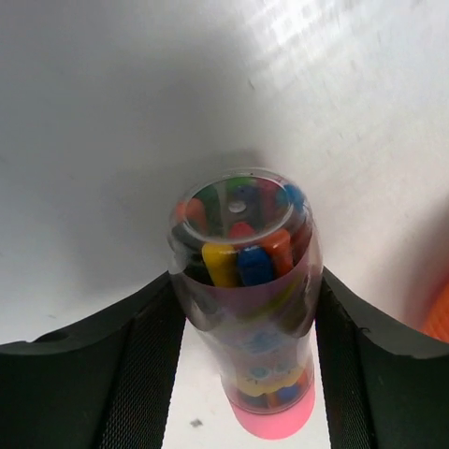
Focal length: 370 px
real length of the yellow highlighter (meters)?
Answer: 0.012
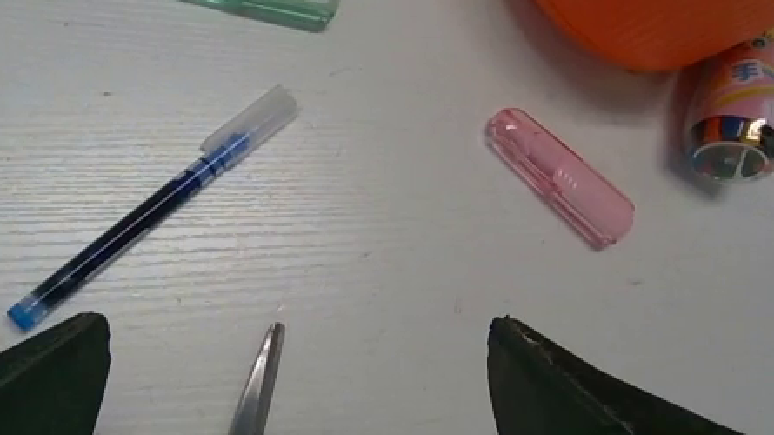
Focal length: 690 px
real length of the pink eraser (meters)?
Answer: 0.085
